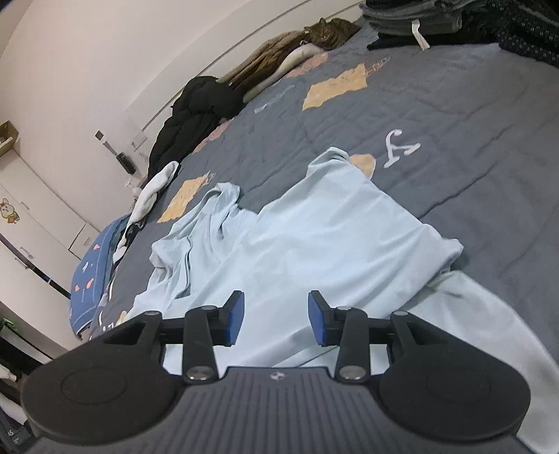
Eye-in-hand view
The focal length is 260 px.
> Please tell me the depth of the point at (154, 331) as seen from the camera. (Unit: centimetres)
~7.8 centimetres.
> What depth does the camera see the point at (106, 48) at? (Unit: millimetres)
~1109 millimetres.
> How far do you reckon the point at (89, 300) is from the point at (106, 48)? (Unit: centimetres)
~158.5 centimetres.
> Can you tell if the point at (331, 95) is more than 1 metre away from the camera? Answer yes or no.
No.
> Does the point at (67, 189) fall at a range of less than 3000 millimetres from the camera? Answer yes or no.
Yes.
